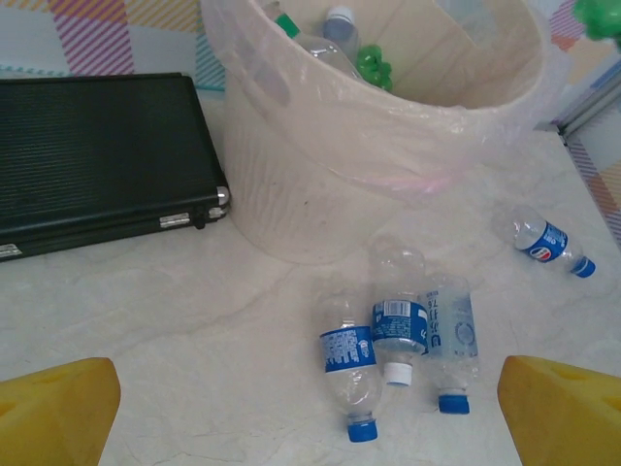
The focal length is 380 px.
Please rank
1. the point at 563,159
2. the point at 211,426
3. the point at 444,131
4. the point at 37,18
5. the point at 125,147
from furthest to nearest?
the point at 563,159 → the point at 37,18 → the point at 125,147 → the point at 211,426 → the point at 444,131

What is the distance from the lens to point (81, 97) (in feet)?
1.462

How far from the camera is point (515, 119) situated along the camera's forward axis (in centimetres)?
26.2

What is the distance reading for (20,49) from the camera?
507mm

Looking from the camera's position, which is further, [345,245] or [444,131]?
[345,245]

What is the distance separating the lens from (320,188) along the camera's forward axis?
326mm

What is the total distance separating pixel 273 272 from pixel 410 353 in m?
0.189

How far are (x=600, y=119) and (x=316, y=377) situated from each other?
0.789 metres

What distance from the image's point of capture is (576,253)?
1.879ft

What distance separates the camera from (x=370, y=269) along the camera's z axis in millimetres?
516

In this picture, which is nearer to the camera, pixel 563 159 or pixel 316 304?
pixel 316 304

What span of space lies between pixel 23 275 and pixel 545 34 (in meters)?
0.547

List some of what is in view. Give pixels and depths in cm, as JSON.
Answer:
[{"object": "black case", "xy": [86, 155], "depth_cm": 41.4}, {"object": "bin", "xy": [292, 175], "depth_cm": 32.5}]

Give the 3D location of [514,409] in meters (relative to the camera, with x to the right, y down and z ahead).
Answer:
(0.049, 0.041, 0.088)

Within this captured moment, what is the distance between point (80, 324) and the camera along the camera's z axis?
39.5 centimetres

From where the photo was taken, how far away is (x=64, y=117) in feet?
1.403

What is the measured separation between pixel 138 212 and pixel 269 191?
14.9cm

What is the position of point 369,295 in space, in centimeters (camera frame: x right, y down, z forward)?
(8.4, 8.0, 49.7)
